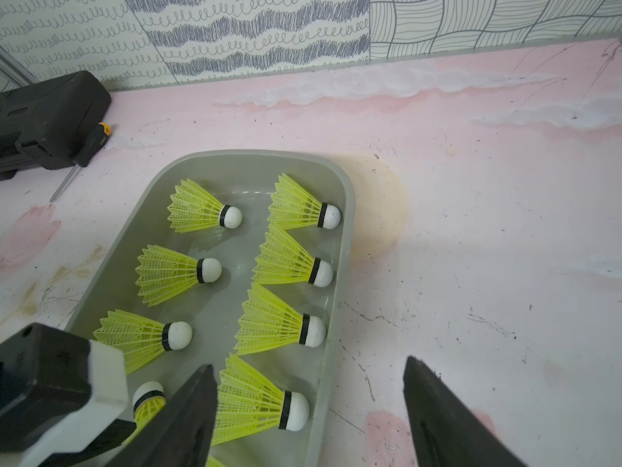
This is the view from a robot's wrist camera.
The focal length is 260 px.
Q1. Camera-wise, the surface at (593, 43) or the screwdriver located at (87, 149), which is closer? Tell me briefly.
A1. It looks like the surface at (593, 43) is nearer.

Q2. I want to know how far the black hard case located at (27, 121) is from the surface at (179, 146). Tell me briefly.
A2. Around 28.8 centimetres.

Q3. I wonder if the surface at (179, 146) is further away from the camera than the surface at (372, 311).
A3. yes

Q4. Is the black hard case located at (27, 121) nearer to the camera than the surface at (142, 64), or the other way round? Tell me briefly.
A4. The black hard case located at (27, 121) is nearer.

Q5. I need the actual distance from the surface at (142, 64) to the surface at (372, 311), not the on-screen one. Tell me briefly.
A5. approx 64.6 centimetres

